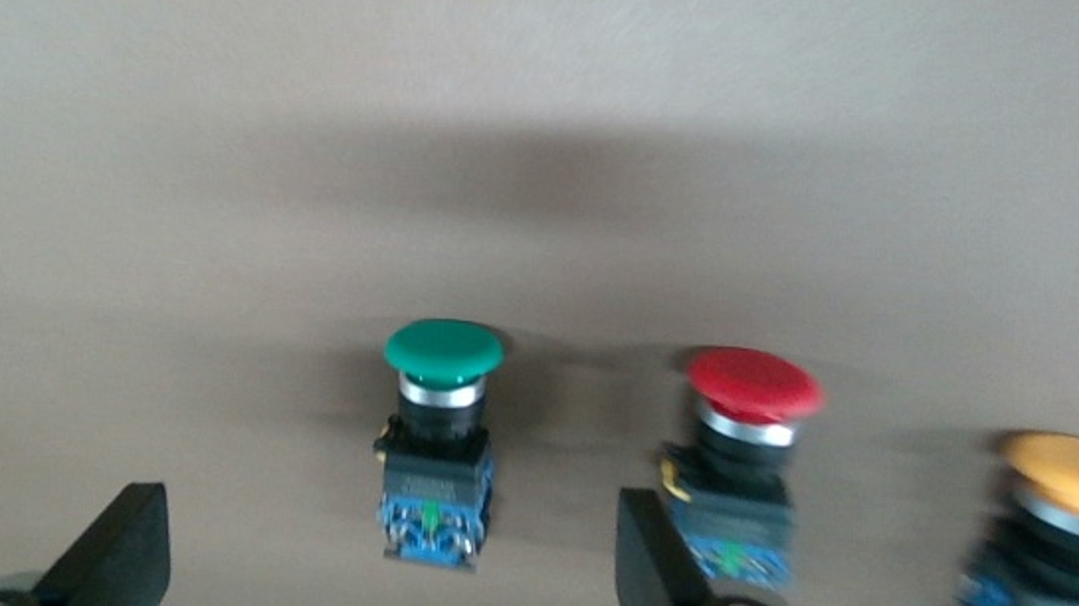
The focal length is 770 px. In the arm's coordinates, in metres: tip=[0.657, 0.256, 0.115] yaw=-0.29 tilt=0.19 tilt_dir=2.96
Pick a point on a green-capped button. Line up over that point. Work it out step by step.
Green-capped button: at (442, 432)
Where the gripper would land: (462, 383)
Error right in the picture: about -0.008 m
Error up in the picture: about -0.019 m
Picture right, in the arm's axes = (cos(yaw), sin(yaw)) = (cos(-0.29), sin(-0.29)) = (0.958, -0.286)
Picture up, in the arm's axes = (-sin(yaw), cos(yaw)) = (0.286, 0.958)
Move = error right * picture right + error up * picture up = -0.008 * (0.958, -0.286) + (-0.019) * (0.286, 0.958) = (-0.013, -0.016) m
Target = tip + move = (0.657, 0.256) + (-0.013, -0.016) = (0.644, 0.240) m
Length of the move = sqrt((-0.013)^2 + (-0.016)^2) = 0.021 m
Lined up before moving (within 0.02 m)? 0.021 >= 0.02, so no
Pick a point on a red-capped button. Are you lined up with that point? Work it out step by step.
Red-capped button: at (743, 454)
Where the gripper would land: (462, 383)
Error right in the picture: about 0.085 m
Error up in the picture: about -0.020 m
Picture right, in the arm's axes = (cos(yaw), sin(yaw)) = (cos(-0.29), sin(-0.29)) = (0.958, -0.286)
Picture up, in the arm's axes = (-sin(yaw), cos(yaw)) = (0.286, 0.958)
Move = error right * picture right + error up * picture up = 0.085 * (0.958, -0.286) + (-0.020) * (0.286, 0.958) = (0.076, -0.043) m
Target = tip + move = (0.657, 0.256) + (0.076, -0.043) = (0.733, 0.213) m
Length of the move = sqrt(0.076^2 + (-0.043)^2) = 0.087 m
Lined up (within 0.02 m)? 0.087 >= 0.02, so no
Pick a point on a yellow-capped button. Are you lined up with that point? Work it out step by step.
Yellow-capped button: at (1030, 541)
Where the gripper would land: (462, 383)
Error right in the picture: about 0.175 m
Error up in the picture: about -0.050 m
Picture right, in the arm's axes = (cos(yaw), sin(yaw)) = (cos(-0.29), sin(-0.29)) = (0.958, -0.286)
Picture up, in the arm's axes = (-sin(yaw), cos(yaw)) = (0.286, 0.958)
Move = error right * picture right + error up * picture up = 0.175 * (0.958, -0.286) + (-0.050) * (0.286, 0.958) = (0.153, -0.098) m
Target = tip + move = (0.657, 0.256) + (0.153, -0.098) = (0.810, 0.158) m
Length of the move = sqrt(0.153^2 + (-0.098)^2) = 0.182 m
Lined up (within 0.02 m)? 0.182 >= 0.02, so no
